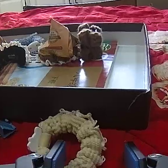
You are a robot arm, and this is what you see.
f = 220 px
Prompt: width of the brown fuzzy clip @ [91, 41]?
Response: 1.2 in

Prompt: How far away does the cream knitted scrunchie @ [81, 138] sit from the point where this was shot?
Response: 6.1 in

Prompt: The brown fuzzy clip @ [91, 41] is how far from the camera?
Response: 11.5 in

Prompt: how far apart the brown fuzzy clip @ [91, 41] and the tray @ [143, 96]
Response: 5.8 in

